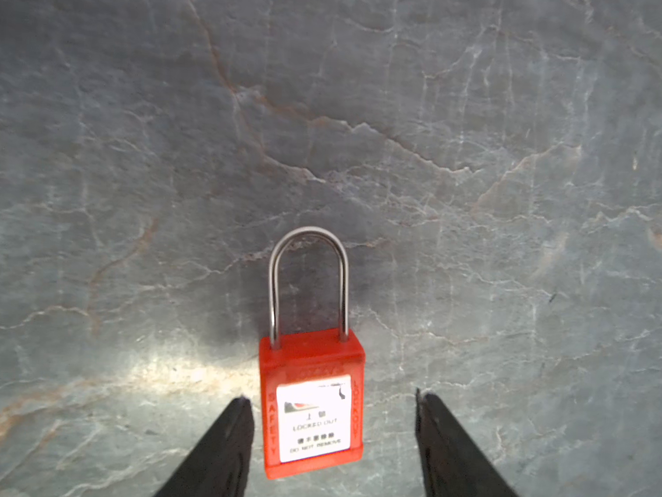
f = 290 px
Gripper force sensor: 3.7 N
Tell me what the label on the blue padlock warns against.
The padlock is red; its label says do not remove.
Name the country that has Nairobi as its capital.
Nairobi is the capital of Kenya.
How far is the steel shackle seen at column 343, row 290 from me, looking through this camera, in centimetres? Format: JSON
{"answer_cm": 12.4}
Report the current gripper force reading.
3.7 N
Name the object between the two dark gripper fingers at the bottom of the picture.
a safety lockout padlock
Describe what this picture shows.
A red safety padlock with a tall metal shackle lies on a grey, veined stone-like surface, with two dark gripper fingers at the bottom edge.
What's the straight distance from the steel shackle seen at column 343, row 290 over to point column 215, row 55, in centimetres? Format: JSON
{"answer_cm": 9.2}
